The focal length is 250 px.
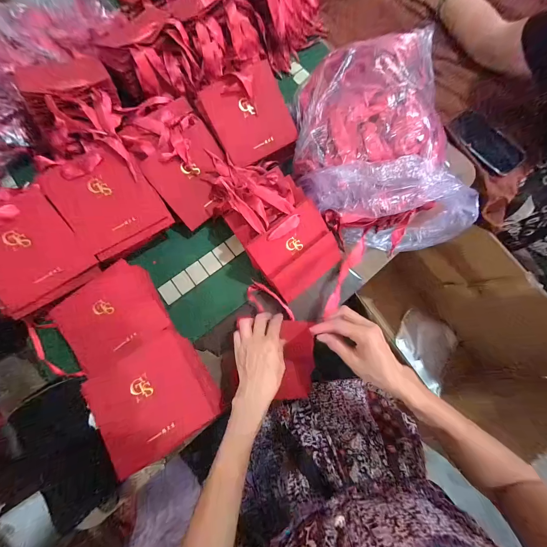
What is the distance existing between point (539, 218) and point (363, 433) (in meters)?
0.666

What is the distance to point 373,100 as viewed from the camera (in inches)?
16.07

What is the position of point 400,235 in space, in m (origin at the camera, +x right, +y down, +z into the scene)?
(0.234, -0.071, 0.455)

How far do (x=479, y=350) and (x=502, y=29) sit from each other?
2.742 ft

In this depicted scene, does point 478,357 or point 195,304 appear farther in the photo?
point 478,357

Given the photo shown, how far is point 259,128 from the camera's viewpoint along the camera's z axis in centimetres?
45.8

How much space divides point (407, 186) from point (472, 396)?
0.878 m

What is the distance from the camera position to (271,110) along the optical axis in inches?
17.87

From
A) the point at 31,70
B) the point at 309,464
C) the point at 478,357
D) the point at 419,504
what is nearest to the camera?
the point at 419,504

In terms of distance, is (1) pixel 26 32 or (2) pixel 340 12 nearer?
(1) pixel 26 32

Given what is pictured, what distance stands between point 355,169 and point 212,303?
336 millimetres

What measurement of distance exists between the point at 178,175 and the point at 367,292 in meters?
1.036

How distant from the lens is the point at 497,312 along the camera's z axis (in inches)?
27.28

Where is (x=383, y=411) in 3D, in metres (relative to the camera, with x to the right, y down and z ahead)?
(0.211, 0.265, 0.472)

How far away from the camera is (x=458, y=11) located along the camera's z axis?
588 mm

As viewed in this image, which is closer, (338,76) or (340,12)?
(338,76)

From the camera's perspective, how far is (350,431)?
1.434 ft

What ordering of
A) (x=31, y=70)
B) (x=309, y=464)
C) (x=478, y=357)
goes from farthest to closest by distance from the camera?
(x=478, y=357) > (x=31, y=70) > (x=309, y=464)

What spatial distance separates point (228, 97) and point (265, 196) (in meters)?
0.193

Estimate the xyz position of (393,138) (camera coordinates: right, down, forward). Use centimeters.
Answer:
(20.0, -22.3, 40.8)

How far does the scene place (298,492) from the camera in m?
0.364

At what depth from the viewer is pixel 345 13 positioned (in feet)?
2.037

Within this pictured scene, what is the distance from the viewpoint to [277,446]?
439mm
